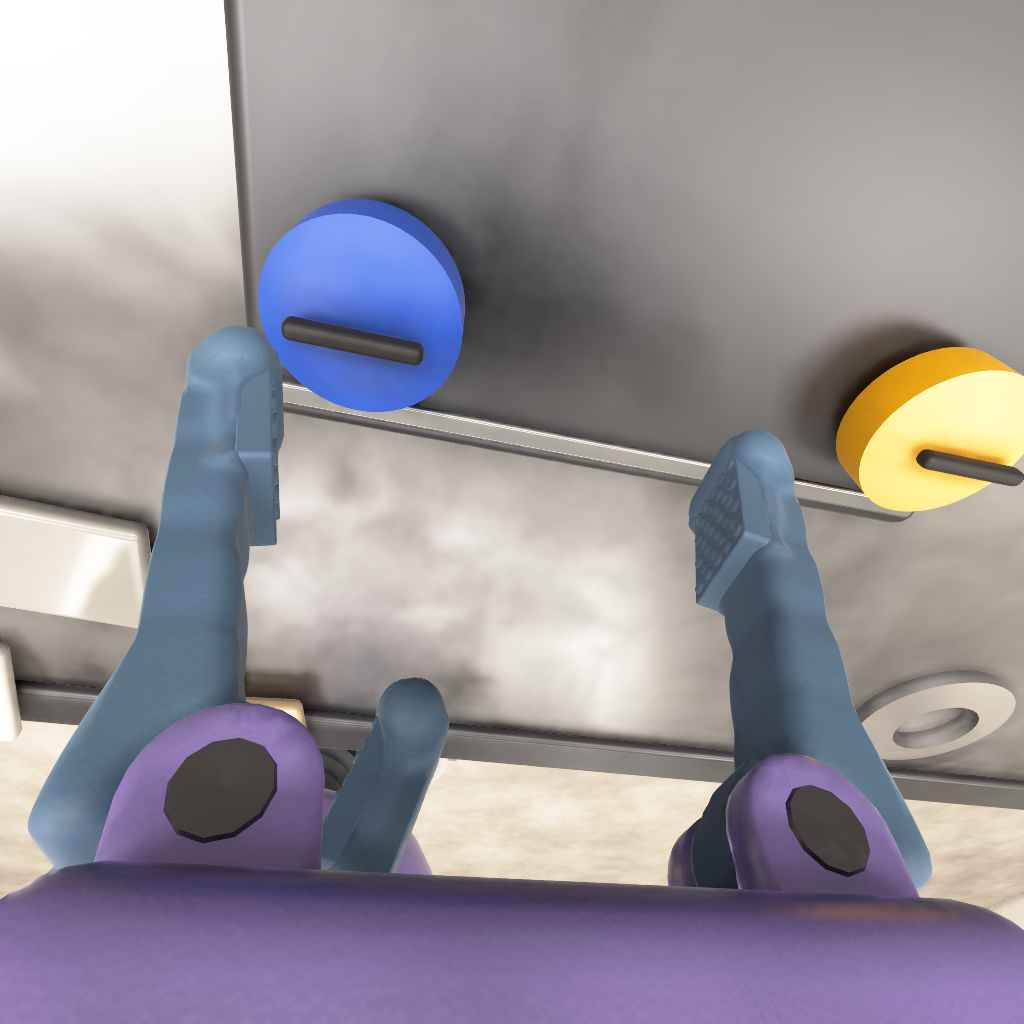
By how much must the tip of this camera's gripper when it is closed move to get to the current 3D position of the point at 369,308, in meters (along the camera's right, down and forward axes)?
(-0.034, -0.031, 0.003)

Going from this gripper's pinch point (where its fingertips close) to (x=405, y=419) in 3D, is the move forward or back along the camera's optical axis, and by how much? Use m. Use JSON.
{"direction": "forward", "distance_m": 0.054}

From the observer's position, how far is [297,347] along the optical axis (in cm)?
14.4

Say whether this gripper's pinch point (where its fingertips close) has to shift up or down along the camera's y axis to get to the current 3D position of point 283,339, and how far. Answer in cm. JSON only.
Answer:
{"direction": "up", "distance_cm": 2.5}

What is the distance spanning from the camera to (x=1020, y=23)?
5.07 inches

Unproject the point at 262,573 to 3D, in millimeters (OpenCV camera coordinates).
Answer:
(-115, 28, 258)

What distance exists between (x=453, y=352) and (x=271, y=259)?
48 mm

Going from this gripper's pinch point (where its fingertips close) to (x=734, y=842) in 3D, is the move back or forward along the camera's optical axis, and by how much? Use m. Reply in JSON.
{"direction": "back", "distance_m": 0.070}

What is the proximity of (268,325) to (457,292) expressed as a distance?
1.95 inches

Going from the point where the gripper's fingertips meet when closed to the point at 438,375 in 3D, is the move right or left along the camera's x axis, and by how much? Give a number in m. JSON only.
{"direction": "left", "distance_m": 0.019}

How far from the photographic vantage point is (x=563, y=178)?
0.147 m

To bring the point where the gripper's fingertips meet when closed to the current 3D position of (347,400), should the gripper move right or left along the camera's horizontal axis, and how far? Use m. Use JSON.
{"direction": "left", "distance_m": 0.045}

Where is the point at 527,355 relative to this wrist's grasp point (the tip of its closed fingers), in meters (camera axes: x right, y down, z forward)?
(0.006, -0.031, 0.043)

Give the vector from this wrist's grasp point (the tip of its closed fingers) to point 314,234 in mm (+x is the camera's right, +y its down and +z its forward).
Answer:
(-45, -45, -4)

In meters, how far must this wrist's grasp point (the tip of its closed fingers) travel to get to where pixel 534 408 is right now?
0.059

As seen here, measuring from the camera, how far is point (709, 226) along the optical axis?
6.10 inches

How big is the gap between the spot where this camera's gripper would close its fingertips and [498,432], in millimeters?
59

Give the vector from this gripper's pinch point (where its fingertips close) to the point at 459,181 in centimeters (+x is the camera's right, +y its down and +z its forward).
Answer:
(-1.3, -6.7, 1.2)

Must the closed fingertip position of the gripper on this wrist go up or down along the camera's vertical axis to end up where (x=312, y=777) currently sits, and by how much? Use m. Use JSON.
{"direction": "down", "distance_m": 0.045}

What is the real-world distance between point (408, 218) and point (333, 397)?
51mm
